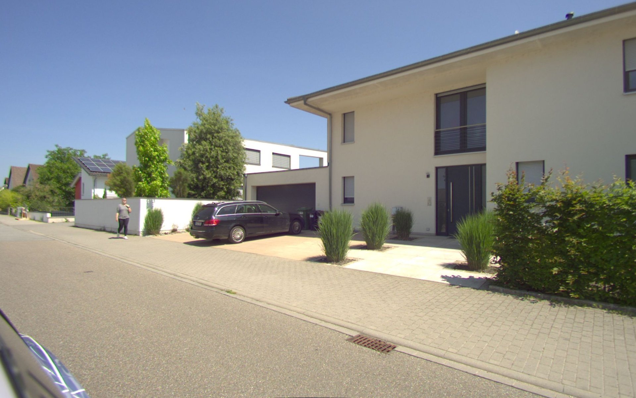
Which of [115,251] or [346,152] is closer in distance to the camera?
[115,251]

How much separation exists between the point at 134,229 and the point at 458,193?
46.6 ft

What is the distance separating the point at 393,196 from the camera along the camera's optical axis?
526 inches

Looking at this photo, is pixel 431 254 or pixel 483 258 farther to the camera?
pixel 431 254

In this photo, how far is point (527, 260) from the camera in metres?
5.65

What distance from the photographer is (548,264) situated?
17.8 ft

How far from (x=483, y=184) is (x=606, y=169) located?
11.0 ft

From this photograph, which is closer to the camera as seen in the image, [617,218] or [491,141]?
[617,218]

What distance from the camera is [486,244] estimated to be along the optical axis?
7.06m

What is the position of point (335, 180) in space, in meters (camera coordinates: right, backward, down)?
(1.02, -15.31, -0.77)

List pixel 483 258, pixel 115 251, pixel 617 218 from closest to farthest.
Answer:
pixel 617 218 < pixel 483 258 < pixel 115 251

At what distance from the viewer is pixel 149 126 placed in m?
16.1

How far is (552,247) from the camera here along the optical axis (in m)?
5.47

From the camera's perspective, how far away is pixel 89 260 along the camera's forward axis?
903cm

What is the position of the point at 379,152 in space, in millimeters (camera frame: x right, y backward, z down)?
(2761, -13838, -1867)

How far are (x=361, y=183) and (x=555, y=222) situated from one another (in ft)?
29.6

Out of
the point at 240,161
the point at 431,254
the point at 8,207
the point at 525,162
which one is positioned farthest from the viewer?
the point at 8,207

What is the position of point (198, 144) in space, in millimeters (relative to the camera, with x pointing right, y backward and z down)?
(-6615, -19022, -3004)

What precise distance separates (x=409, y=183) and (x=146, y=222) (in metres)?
11.9

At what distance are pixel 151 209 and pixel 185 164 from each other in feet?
13.5

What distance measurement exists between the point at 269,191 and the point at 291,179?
2360 mm

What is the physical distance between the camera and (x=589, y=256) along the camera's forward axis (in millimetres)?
5081

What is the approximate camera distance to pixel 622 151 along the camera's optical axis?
823 cm
